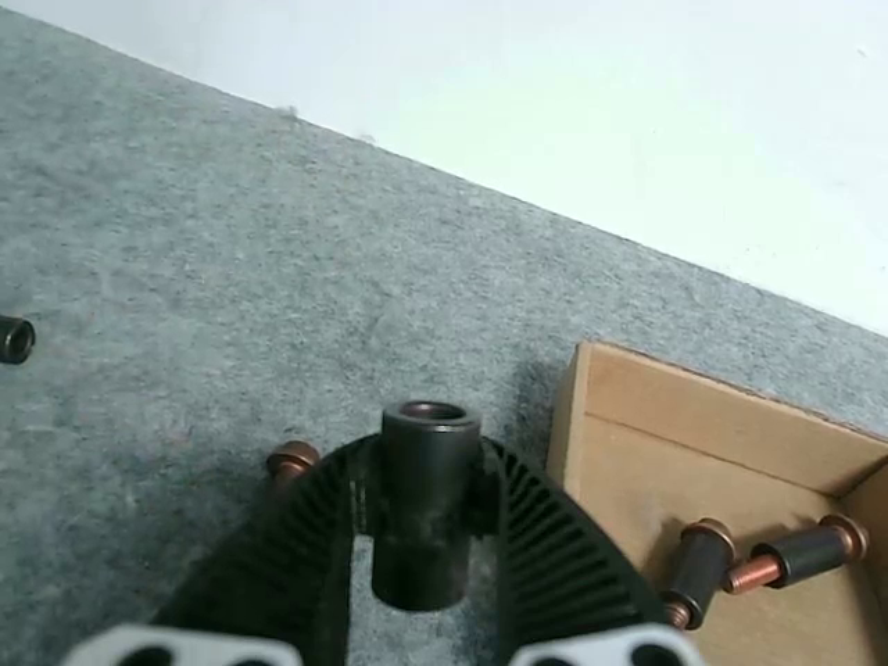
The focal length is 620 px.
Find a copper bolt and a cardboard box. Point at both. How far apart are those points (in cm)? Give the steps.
Copper bolt: pixel (294, 457), depth ≈ 22.7 cm
Cardboard box: pixel (661, 447), depth ≈ 29.4 cm
Offset in the image plane ≈ 15.4 cm
Depth offset = 29.4 − 22.7 = 6.7 cm
Straight-line distance = √(offset in the image plane² + depth offset²) = √(15.4² + 6.7²) = 16.8 cm
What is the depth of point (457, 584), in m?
0.120
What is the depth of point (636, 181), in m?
0.431
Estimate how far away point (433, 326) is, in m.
0.322
